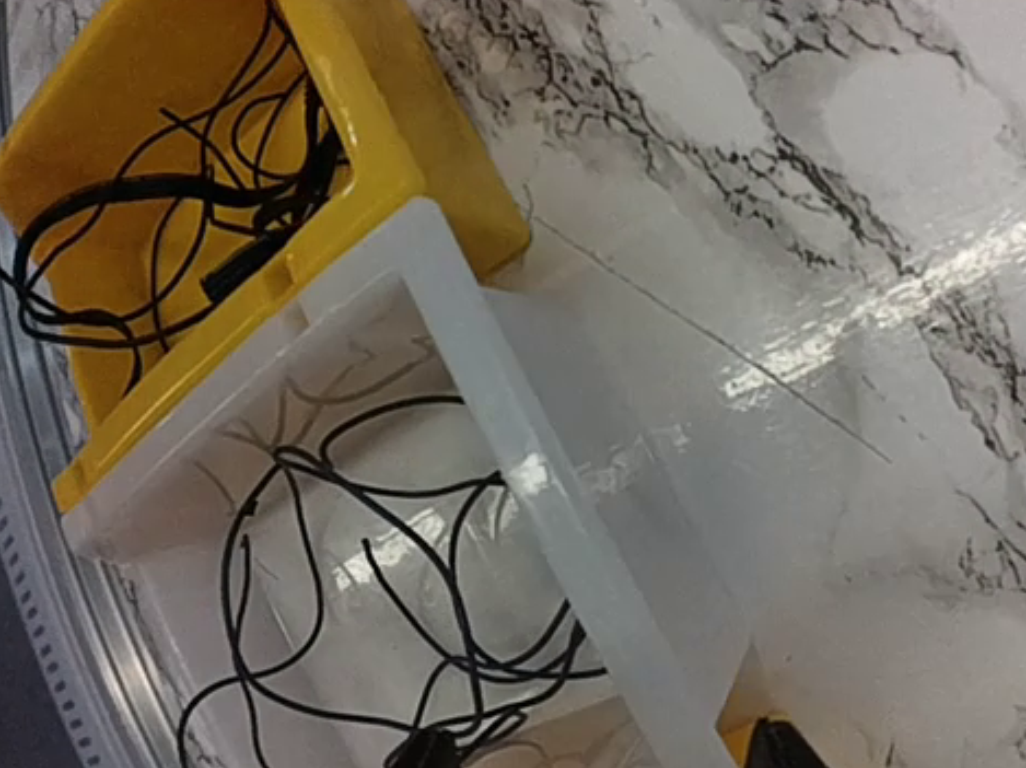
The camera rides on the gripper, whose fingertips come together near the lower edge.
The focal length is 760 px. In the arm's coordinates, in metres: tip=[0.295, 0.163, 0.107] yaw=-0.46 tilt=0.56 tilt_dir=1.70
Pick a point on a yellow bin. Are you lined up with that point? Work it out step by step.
Yellow bin: pixel (176, 27)
Spot straight below the gripper: (645, 709)
Offset right in the picture ≈ -0.146 m
Offset up in the picture ≈ 0.159 m
Picture right, in the arm's axes = (cos(yaw), sin(yaw)) = (cos(-0.46), sin(-0.46)) = (0.896, -0.444)
Picture up, in the arm's axes = (-sin(yaw), cos(yaw)) = (0.444, 0.896)
Move = offset right × picture right + offset up × picture up = -0.146 × (0.896, -0.444) + 0.159 × (0.444, 0.896) = (-0.060, 0.207) m
Target = tip + move = (0.295, 0.163) + (-0.060, 0.207) = (0.235, 0.370) m
Distance to move = √((-0.060)² + 0.207²) = 0.216 m
Lined up (within 0.02 m)? 0.216 ≥ 0.02, so no
